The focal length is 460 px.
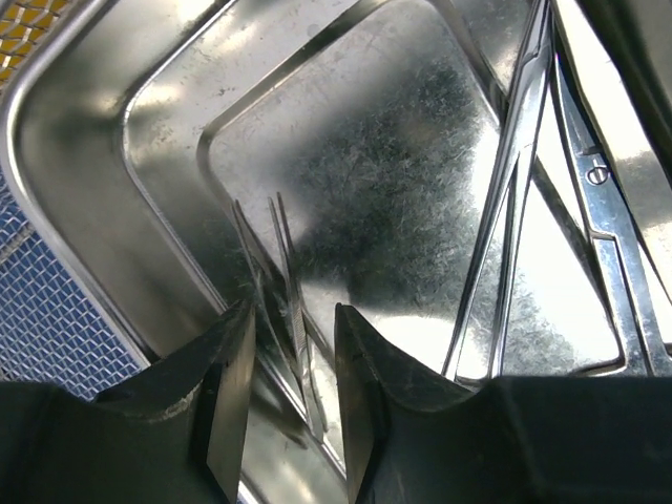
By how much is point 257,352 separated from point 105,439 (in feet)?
0.477

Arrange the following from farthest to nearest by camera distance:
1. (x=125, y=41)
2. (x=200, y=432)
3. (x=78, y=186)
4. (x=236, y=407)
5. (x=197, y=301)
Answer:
(x=197, y=301) > (x=78, y=186) > (x=125, y=41) > (x=236, y=407) > (x=200, y=432)

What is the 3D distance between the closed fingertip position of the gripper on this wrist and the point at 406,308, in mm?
43

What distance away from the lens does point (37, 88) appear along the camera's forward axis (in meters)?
0.120

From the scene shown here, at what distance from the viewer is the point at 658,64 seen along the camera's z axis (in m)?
0.119

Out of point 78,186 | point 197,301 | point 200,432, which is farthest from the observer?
point 197,301

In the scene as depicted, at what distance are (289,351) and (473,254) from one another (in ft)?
0.264

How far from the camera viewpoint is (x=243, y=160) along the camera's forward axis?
0.519 feet

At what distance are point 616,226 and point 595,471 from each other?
0.130 m

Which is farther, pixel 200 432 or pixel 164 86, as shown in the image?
pixel 164 86

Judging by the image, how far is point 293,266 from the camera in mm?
169

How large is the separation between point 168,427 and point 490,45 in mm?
129

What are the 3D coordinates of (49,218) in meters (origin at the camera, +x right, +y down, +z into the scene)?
(-0.092, -0.011, 0.139)

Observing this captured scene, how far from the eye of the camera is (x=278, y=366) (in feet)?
0.612

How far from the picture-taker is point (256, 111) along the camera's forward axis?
151mm

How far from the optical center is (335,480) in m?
0.201

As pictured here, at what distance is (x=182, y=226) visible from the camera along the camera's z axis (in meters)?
0.173

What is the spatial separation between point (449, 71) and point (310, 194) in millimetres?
58

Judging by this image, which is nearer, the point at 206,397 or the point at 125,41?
the point at 206,397

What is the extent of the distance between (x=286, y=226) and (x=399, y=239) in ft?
0.133

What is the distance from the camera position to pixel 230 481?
97 millimetres

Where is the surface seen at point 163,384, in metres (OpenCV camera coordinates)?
(-0.030, 0.023, 0.076)

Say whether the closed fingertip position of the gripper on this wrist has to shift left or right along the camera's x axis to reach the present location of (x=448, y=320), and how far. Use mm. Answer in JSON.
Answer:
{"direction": "right", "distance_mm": 54}

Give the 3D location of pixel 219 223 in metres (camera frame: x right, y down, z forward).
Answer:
(-0.044, -0.011, 0.170)

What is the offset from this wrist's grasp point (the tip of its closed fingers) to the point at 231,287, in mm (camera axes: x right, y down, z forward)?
(-27, -5, 30)

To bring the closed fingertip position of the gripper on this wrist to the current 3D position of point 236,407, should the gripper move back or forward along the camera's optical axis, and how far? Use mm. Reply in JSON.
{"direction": "back", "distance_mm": 44}
